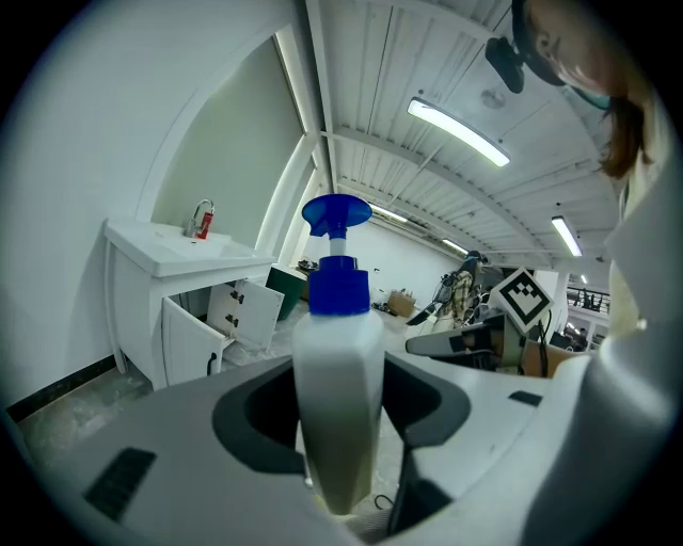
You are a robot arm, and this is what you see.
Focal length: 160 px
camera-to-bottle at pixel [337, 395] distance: 0.074 m
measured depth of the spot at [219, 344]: 0.377 m
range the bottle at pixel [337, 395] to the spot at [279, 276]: 1.580 m
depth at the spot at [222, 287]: 0.946 m
